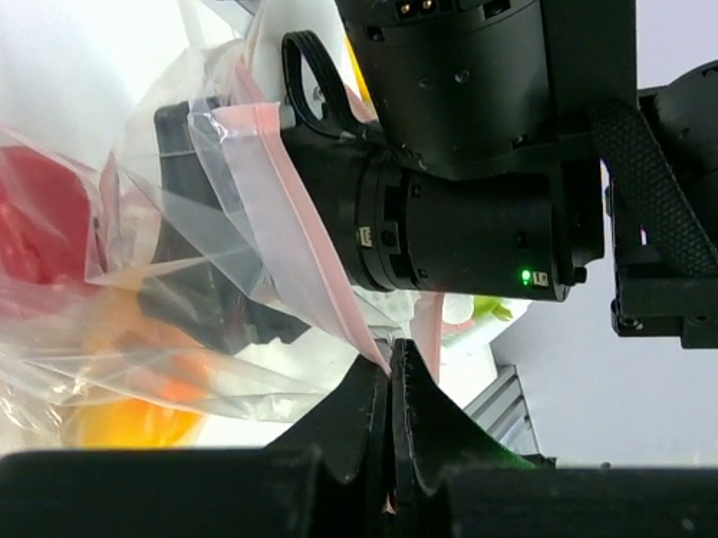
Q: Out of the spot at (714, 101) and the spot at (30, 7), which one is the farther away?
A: Seen from the camera, of the spot at (714, 101) and the spot at (30, 7) the further one is the spot at (30, 7).
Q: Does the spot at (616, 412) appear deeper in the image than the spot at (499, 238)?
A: yes
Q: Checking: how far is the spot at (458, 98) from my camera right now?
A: From where the picture was taken, the spot at (458, 98) is about 0.140 metres away.
